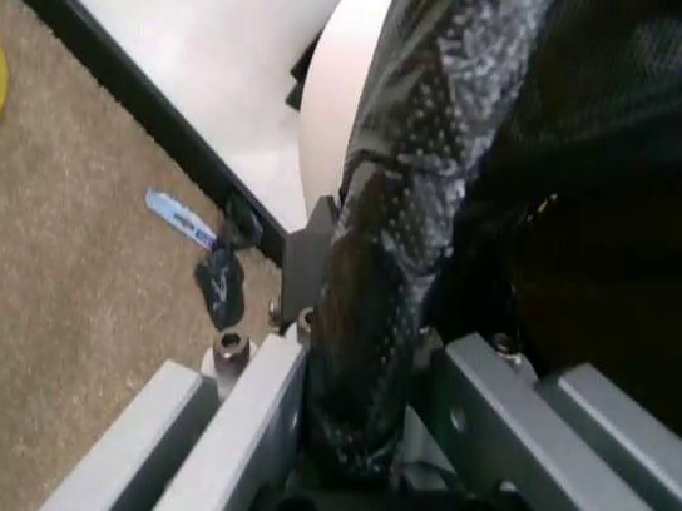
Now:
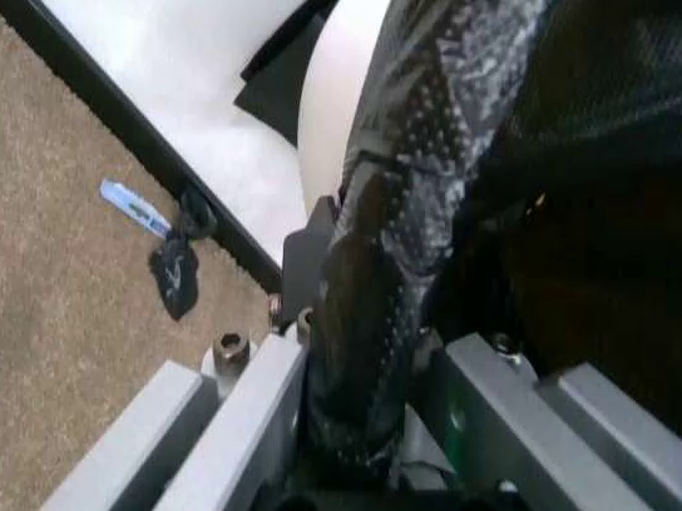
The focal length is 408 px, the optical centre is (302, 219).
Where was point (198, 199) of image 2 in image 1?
[244, 208]
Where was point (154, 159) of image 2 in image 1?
[199, 168]
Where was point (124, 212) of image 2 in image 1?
[170, 223]
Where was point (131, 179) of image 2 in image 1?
[175, 189]
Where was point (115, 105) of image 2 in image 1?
[160, 113]
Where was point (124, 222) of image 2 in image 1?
[170, 233]
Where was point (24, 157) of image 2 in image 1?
[71, 168]
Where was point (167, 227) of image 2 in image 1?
[212, 237]
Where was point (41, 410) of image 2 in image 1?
[90, 430]
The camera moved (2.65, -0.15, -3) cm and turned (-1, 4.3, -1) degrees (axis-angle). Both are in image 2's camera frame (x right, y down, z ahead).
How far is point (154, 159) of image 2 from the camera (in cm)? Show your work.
In image 1: (199, 168)
Lens distortion: small, but non-square pixels can throw off triangulation
Depth by eye ≈ 55.7 cm
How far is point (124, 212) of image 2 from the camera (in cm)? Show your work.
In image 1: (170, 223)
Lens distortion: small
Corrected for the turn = (170, 223) rotated by (1, -4.3, 1) degrees = (135, 213)
Parallax in x = 135 - 124 = 11 px
Pixels from centre = 135 - 302 = -167 px
Depth = (focal length × move right - pixels from centre × move ahead) / parallax = (408 × 2.65 - (-167) × (-3)) / 11 = (1081.2 - 501) / 11 = 580.2 / 11 = 52.7 cm
